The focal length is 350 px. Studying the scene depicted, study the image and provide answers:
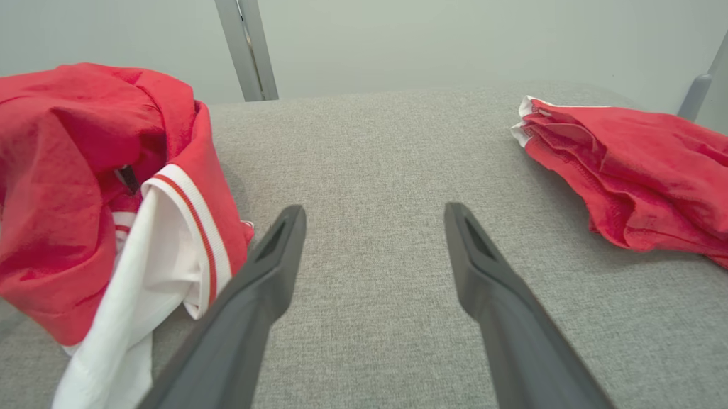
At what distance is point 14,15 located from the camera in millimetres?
612

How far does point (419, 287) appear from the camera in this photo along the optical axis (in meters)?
0.20

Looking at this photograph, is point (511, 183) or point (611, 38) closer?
point (511, 183)

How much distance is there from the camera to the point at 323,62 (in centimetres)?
71.2

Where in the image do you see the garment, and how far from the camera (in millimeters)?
(70, 159), 161 millimeters

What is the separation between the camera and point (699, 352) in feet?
0.56

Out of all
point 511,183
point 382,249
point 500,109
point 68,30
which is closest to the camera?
point 382,249

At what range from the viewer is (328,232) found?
23.6 cm

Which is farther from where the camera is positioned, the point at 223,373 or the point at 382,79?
the point at 382,79

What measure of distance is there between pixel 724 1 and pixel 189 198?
1030 millimetres

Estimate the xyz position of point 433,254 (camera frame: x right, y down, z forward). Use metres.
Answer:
(0.043, 0.031, 0.220)

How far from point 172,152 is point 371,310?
145mm

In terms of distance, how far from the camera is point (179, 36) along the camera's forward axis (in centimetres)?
65.9

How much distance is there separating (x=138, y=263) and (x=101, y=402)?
0.06 m

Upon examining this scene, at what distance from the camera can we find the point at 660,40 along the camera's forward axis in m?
0.70

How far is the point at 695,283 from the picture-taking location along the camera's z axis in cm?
19.8

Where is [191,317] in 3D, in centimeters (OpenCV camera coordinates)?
(-9.6, 6.2, 19.4)

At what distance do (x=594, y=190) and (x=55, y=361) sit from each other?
0.32 m
